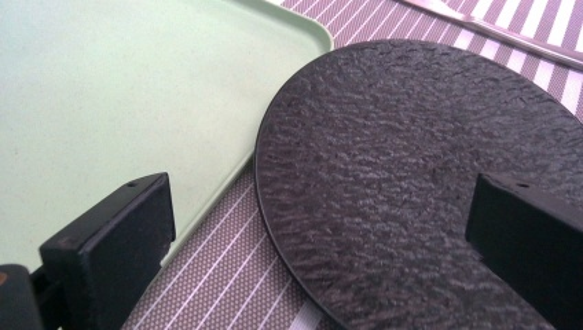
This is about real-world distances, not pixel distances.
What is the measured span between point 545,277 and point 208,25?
0.267 metres

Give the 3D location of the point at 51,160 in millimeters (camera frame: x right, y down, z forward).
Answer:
(-149, -4, 185)

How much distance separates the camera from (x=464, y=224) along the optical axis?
16.6 centimetres

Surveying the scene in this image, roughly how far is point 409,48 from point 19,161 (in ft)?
0.889

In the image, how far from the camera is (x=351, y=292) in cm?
14.0

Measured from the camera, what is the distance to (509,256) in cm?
7.7

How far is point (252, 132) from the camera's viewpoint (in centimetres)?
20.2

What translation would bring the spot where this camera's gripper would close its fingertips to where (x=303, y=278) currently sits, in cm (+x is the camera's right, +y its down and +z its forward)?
(-0.3, 4.5, 2.7)

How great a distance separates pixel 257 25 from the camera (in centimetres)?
25.4

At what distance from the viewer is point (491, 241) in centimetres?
8.2

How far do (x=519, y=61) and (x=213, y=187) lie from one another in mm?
270

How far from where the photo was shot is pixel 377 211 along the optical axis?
168mm

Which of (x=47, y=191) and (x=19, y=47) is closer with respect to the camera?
(x=47, y=191)

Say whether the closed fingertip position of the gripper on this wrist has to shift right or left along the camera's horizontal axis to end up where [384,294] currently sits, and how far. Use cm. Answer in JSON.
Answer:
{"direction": "right", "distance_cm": 3.6}

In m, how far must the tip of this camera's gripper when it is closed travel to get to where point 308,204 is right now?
0.052

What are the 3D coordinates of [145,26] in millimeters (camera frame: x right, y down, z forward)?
(-122, -117, 249)

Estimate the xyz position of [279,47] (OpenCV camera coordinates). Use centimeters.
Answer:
(-0.8, -9.6, 24.2)

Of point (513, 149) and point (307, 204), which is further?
point (513, 149)

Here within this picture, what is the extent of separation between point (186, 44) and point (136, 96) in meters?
0.062

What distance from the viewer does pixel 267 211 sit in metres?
0.153

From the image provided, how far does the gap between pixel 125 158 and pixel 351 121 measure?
146 millimetres

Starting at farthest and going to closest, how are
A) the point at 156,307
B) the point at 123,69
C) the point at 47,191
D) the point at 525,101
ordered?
the point at 123,69 → the point at 525,101 → the point at 47,191 → the point at 156,307

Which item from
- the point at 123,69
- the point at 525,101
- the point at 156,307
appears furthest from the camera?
the point at 123,69

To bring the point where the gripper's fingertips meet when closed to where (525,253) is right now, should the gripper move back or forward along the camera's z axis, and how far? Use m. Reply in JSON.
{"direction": "back", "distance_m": 0.040}

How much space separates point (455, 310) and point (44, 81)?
11.72 inches

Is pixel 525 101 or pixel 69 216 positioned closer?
pixel 69 216

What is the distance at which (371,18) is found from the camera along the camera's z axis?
270 mm
